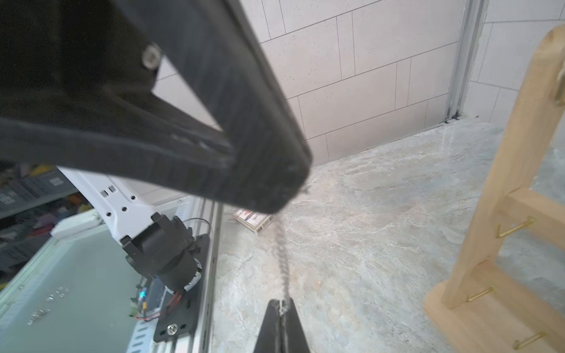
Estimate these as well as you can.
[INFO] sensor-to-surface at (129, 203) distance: 30.6 cm
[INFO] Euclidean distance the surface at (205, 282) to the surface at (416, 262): 37.0 cm
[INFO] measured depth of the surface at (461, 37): 56.5 cm
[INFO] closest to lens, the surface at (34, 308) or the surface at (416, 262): the surface at (416, 262)
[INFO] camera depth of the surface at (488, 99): 56.4 cm
